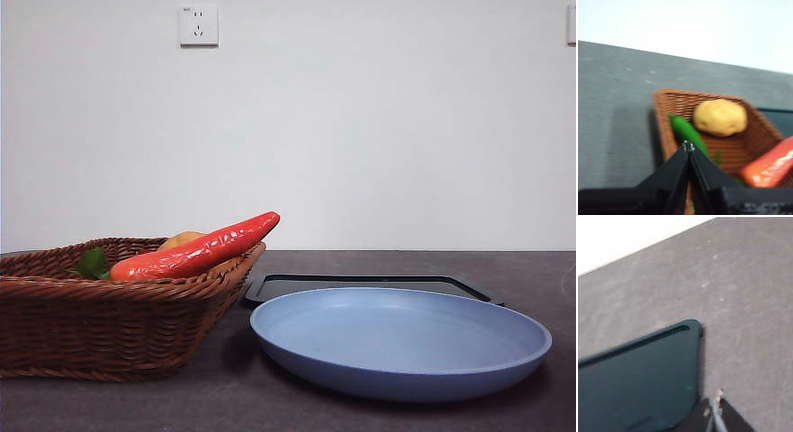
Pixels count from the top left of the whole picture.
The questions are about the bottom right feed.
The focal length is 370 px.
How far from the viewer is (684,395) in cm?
33.1

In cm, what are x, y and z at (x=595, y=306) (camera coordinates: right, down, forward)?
(-14.8, -2.9, 63.4)

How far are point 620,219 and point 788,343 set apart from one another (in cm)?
52.5

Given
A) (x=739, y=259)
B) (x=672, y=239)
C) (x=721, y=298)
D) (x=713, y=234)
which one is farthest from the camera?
(x=672, y=239)

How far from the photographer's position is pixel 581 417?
0.376m

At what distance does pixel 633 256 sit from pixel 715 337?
431mm

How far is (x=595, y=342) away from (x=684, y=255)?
22.6 cm

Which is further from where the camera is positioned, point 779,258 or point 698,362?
point 779,258

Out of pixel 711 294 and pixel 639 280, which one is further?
pixel 639 280

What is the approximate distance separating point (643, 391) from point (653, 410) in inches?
1.36

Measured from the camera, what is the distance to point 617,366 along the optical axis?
1.399 ft

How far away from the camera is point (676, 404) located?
32.6 cm

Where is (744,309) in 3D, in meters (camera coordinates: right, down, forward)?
(0.066, -0.017, 0.415)

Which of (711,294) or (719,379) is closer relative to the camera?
(719,379)

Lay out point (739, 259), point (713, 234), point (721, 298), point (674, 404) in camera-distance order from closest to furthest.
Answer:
1. point (674, 404)
2. point (721, 298)
3. point (739, 259)
4. point (713, 234)

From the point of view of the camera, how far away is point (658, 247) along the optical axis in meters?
0.747

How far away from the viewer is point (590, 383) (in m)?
0.422

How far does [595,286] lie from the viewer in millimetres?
726

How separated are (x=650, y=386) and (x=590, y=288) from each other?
0.407m

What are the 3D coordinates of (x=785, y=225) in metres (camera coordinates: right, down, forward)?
(0.149, -0.148, 0.553)

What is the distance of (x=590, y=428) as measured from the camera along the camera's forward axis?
1.165ft

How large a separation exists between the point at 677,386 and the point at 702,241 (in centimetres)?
37.8

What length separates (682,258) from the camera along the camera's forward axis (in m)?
0.639
